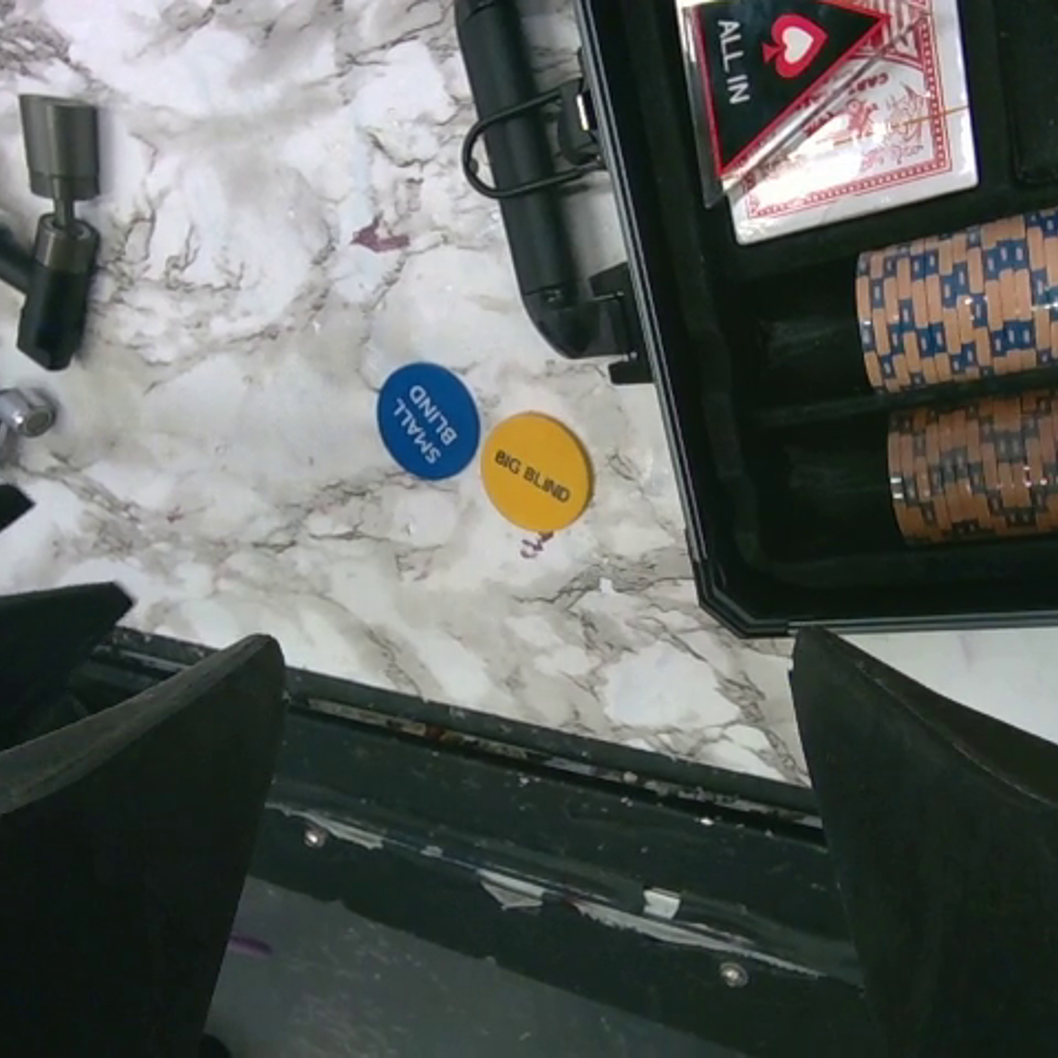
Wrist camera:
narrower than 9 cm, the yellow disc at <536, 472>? Yes
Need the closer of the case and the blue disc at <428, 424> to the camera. The case
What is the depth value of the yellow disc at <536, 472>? Approximately 33.8 cm
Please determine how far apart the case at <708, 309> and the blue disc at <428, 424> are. Approximately 14.4 cm
